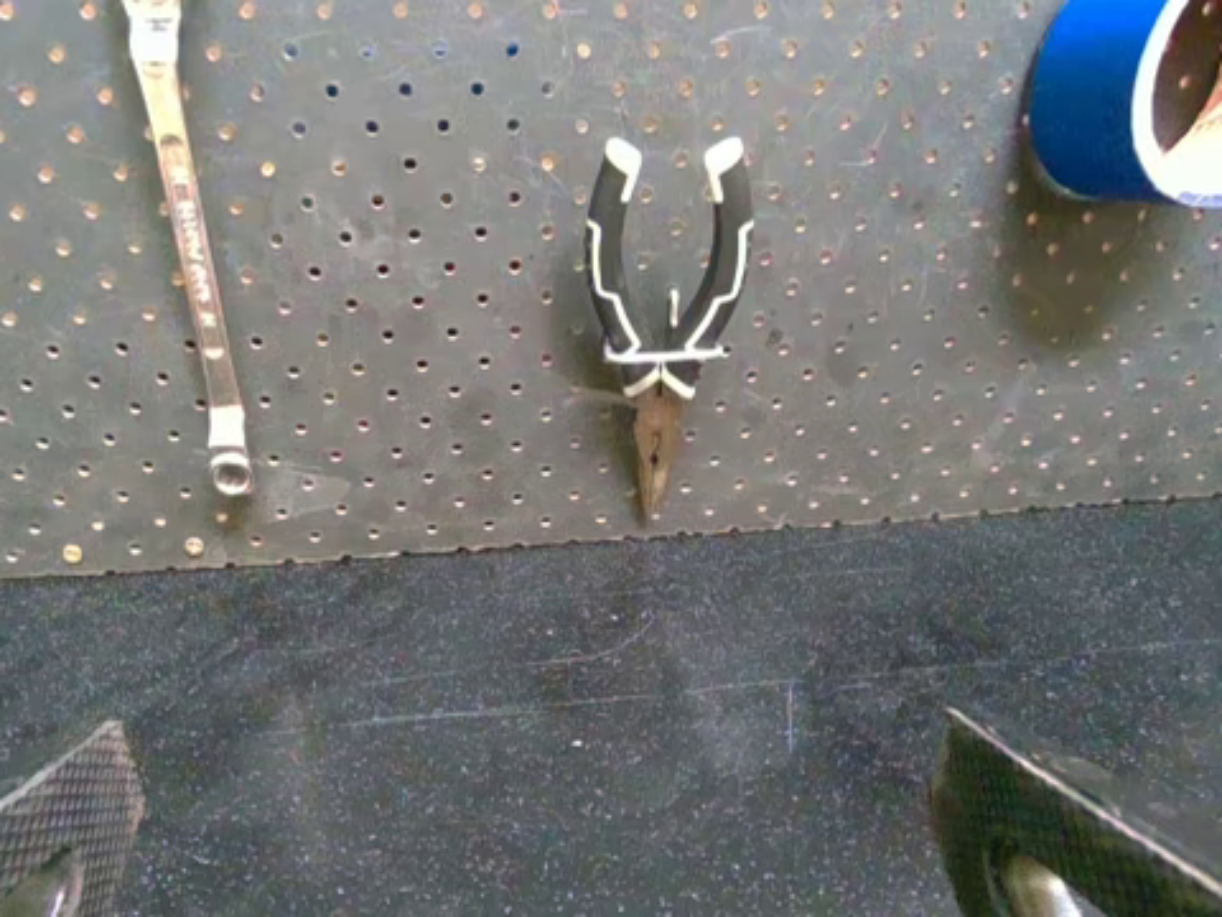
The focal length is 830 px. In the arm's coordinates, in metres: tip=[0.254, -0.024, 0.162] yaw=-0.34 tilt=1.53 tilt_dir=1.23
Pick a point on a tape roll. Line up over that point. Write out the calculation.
Tape roll: at (1187, 87)
Spot straight below the gripper: below the image
Gap right in the image: about 0.241 m
Gap up in the image: about 0.294 m
Image right, in the arm's axes = (cos(yaw), sin(yaw)) = (cos(-0.34), sin(-0.34)) = (0.943, -0.333)
Image up, in the arm's axes = (-sin(yaw), cos(yaw)) = (0.333, 0.943)
Move = gap right * image right + gap up * image up = 0.241 * (0.943, -0.333) + 0.294 * (0.333, 0.943) = (0.325, 0.197) m
Target = tip + move = (0.254, -0.024) + (0.325, 0.197) = (0.579, 0.173) m
Distance to move = sqrt(0.325^2 + 0.197^2) = 0.380 m
Lined up to begin with (within 0.02 m)? 0.380 >= 0.02, so no
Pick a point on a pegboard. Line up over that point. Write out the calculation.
Pegboard: at (1014, 347)
Spot straight below the gripper: below the image
Gap right in the image: about 0.210 m
Gap up in the image: about 0.295 m
Image right, in the arm's axes = (cos(yaw), sin(yaw)) = (cos(-0.34), sin(-0.34)) = (0.943, -0.333)
Image up, in the arm's axes = (-sin(yaw), cos(yaw)) = (0.333, 0.943)
Move = gap right * image right + gap up * image up = 0.210 * (0.943, -0.333) + 0.295 * (0.333, 0.943) = (0.296, 0.208) m
Target = tip + move = (0.254, -0.024) + (0.296, 0.208) = (0.550, 0.184) m
Distance to move = sqrt(0.296^2 + 0.208^2) = 0.362 m
Lined up to begin with (within 0.02 m)? 0.362 >= 0.02, so no
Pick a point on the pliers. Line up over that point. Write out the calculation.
Pliers: at (663, 368)
Spot straight below the gripper: below the image
Gap right in the image: about 0.044 m
Gap up in the image: about 0.234 m
Image right, in the arm's axes = (cos(yaw), sin(yaw)) = (cos(-0.34), sin(-0.34)) = (0.943, -0.333)
Image up, in the arm's axes = (-sin(yaw), cos(yaw)) = (0.333, 0.943)
Move = gap right * image right + gap up * image up = 0.044 * (0.943, -0.333) + 0.234 * (0.333, 0.943) = (0.119, 0.206) m
Target = tip + move = (0.254, -0.024) + (0.119, 0.206) = (0.373, 0.182) m
Distance to move = sqrt(0.119^2 + 0.206^2) = 0.238 m
Lined up to begin with (within 0.02 m)? 0.238 >= 0.02, so no
